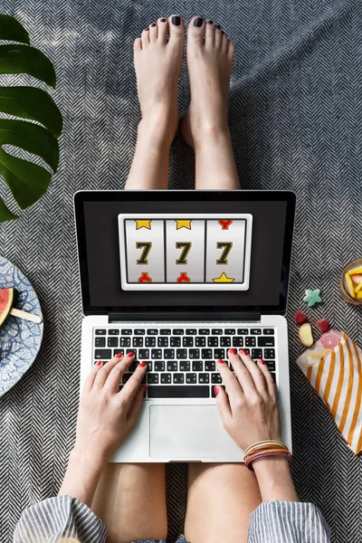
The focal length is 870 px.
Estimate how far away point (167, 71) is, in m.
1.530
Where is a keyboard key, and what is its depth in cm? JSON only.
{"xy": [178, 391], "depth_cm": 129.2}
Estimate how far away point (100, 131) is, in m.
1.545
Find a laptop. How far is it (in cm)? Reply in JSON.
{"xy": [185, 304], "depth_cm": 129.0}
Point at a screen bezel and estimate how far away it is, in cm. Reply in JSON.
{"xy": [190, 197], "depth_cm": 122.5}
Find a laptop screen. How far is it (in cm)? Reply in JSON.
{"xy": [184, 250], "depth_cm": 127.0}
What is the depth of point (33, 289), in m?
1.466
